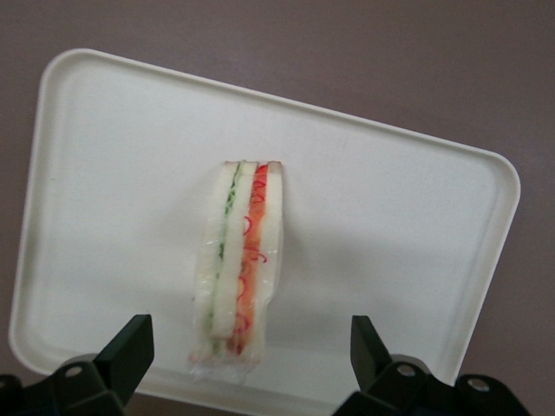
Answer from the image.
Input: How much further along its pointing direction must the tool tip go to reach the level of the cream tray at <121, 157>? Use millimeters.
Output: 118 millimeters
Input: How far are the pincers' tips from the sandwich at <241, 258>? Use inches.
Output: 1.8 inches
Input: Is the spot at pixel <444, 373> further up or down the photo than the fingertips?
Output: down
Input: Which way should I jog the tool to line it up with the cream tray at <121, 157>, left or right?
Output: left
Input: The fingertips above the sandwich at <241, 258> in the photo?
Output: no
